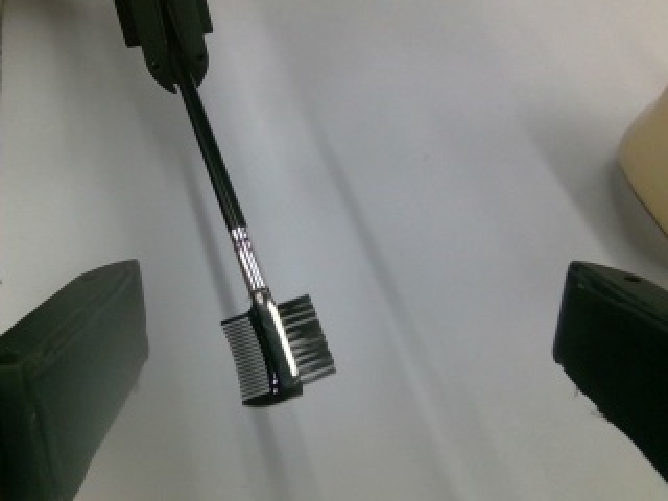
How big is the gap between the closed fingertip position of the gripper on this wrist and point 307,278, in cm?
9.6

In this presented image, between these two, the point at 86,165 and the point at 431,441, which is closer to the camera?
the point at 431,441

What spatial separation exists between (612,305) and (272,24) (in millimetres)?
254

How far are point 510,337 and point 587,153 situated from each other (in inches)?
4.08

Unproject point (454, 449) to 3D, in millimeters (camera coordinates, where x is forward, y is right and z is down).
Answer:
(178, 46, 78)

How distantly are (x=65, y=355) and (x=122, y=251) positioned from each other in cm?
16.8

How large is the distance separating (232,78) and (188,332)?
0.15 metres

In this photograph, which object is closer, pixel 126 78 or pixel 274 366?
pixel 274 366

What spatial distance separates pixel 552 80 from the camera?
0.25m

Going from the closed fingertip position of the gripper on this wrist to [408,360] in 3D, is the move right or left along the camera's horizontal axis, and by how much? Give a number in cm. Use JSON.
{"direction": "right", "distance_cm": 2.9}

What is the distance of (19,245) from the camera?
217 mm

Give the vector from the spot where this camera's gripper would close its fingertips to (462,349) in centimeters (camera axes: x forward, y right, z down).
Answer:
(8.1, 5.1, 3.4)

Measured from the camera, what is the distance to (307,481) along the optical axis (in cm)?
17.5

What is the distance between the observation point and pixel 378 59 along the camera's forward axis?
0.26m

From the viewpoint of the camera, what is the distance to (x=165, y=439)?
18.2cm

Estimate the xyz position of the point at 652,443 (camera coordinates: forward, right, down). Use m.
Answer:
(0.076, 0.051, 0.031)

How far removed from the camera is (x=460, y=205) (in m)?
0.22

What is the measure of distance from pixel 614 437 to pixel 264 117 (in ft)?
0.70

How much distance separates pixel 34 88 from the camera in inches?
10.08

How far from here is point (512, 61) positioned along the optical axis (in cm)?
25.3

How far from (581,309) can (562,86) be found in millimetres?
200

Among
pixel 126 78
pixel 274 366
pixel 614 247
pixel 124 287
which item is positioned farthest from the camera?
pixel 126 78

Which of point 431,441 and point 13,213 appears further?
point 13,213

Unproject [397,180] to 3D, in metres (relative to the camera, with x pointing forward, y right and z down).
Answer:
(0.226, 0.031, -0.035)

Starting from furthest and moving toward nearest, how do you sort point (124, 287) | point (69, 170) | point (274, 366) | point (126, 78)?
point (126, 78)
point (69, 170)
point (274, 366)
point (124, 287)

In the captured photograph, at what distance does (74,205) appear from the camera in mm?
225

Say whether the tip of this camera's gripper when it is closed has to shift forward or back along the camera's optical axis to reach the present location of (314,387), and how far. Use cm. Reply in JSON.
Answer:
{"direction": "forward", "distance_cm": 7.6}
